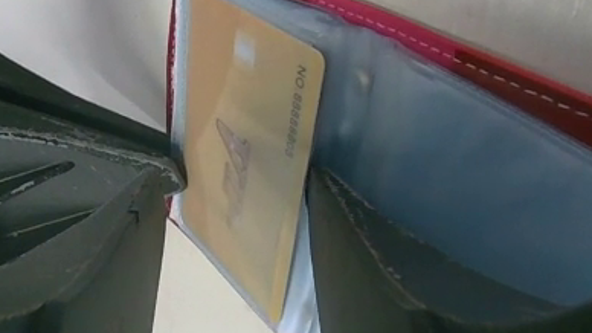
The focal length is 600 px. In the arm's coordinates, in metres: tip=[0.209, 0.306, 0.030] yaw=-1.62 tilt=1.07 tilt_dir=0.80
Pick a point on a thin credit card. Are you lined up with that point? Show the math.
Thin credit card: at (252, 75)
Going straight down, the gripper lands at: (274, 170)
Offset right in the image ≈ -0.008 m
Offset up in the image ≈ 0.024 m
Image right, in the arm's axes = (cos(yaw), sin(yaw)) = (cos(-1.62), sin(-1.62)) = (-0.049, -0.999)
Image up, in the arm's axes = (-sin(yaw), cos(yaw)) = (0.999, -0.049)
Move = offset right × image right + offset up × image up = -0.008 × (-0.049, -0.999) + 0.024 × (0.999, -0.049) = (0.024, 0.007) m
Target = tip + move = (0.209, 0.306) + (0.024, 0.007) = (0.233, 0.313) m
Length of the move = √(0.024² + 0.007²) = 0.025 m
Lined up (within 0.02 m)? 0.025 ≥ 0.02, so no
